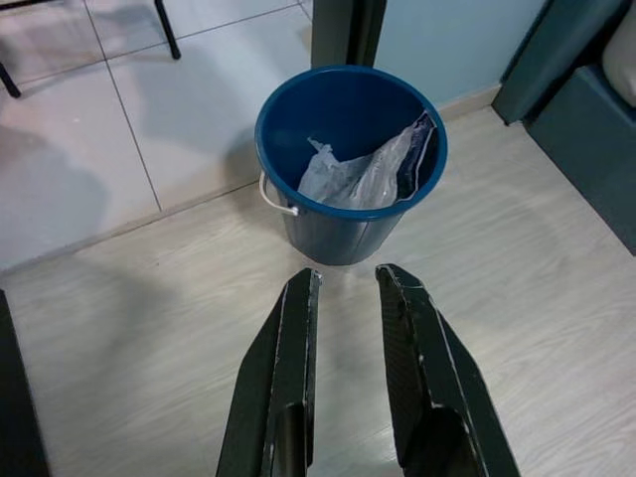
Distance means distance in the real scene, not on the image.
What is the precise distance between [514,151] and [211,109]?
0.754m

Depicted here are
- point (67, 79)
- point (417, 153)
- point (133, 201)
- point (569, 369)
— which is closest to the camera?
point (417, 153)

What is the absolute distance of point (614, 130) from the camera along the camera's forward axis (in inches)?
32.08

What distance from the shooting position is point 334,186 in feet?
2.700

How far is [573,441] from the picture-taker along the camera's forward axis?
709 millimetres

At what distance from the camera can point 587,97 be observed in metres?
0.837

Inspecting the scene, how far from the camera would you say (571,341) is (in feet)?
2.597

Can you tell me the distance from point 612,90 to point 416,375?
97.8cm

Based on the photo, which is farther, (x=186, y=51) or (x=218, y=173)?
(x=186, y=51)

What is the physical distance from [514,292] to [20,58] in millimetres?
1333

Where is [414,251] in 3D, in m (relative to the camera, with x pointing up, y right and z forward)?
(-0.032, 0.199, 0.864)

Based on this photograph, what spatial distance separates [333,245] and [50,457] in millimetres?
607

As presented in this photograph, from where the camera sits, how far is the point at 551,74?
87.0cm

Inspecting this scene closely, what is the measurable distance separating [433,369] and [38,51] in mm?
1356

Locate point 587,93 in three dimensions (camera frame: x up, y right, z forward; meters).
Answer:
(0.297, 0.552, 0.835)

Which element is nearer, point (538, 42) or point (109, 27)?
point (538, 42)

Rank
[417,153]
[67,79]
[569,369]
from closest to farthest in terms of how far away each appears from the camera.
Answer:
[417,153] < [569,369] < [67,79]

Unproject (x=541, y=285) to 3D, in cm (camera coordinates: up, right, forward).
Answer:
(-10.2, 45.8, 84.1)

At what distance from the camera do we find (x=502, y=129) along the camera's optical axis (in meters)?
1.014

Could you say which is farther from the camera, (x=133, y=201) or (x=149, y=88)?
(x=149, y=88)

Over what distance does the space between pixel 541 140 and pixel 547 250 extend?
0.954 ft

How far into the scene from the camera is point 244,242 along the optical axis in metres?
0.860

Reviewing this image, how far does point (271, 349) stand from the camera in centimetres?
7.5
